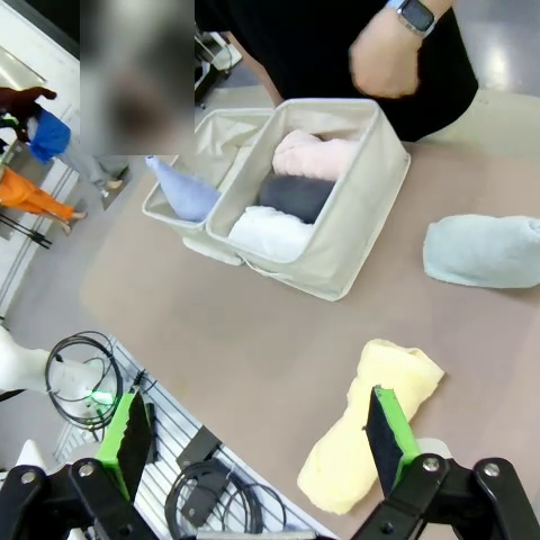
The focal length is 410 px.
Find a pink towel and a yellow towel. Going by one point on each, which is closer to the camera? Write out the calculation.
Pink towel: at (302, 154), depth ~ 62.1 cm
Yellow towel: at (336, 477), depth ~ 44.1 cm
Depths: 44.1 < 62.1
Closer: yellow towel
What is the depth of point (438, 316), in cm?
51.5
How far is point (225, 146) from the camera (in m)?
0.90
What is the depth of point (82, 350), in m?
2.62
